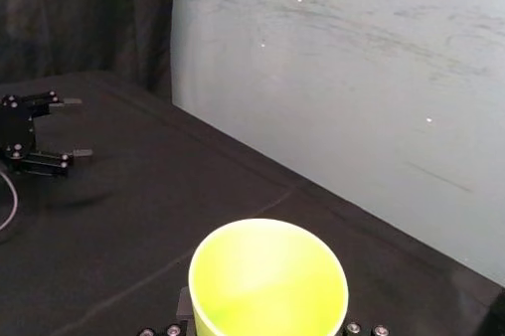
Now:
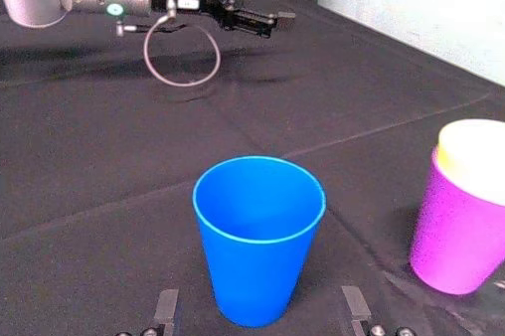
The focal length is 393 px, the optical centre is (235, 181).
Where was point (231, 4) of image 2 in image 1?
[17, 150]
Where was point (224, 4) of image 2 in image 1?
[8, 151]
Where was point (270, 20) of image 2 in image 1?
[64, 162]
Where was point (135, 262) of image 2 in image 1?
out of view
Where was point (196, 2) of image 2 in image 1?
out of view
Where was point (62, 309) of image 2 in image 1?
out of view
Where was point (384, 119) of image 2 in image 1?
[196, 238]
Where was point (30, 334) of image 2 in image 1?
out of view
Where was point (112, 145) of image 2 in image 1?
out of view
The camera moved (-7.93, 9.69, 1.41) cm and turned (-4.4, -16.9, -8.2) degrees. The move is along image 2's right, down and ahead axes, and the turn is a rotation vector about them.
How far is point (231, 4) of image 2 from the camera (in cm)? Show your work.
Match in image 1: (17, 150)
Lens distortion: small
With the camera's turn undone = (17, 150) rotated by (4.4, 16.9, 8.2) degrees = (157, 104)
Shift in y = 104 - 4 = 100 px
Pixels from centre = 104 - 181 = -77 px
Depth = (focal length * move down - pixels from centre * move ahead) / shift = (393 * 9.69 - (-77) * 1.41) / 100 = (3808.17 - (-108.57)) / 100 = 3916.74 / 100 = 39.2 cm
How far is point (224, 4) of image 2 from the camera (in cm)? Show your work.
Match in image 1: (8, 151)
Lens distortion: small
With the camera's turn undone = (8, 151) rotated by (4.4, 16.9, 8.2) degrees = (149, 104)
Shift in y = 104 - 4 = 100 px
Pixels from centre = 104 - 181 = -77 px
Depth = (focal length * move down - pixels from centre * move ahead) / shift = (393 * 9.69 - (-77) * 1.41) / 100 = (3808.17 - (-108.57)) / 100 = 3916.74 / 100 = 39.2 cm
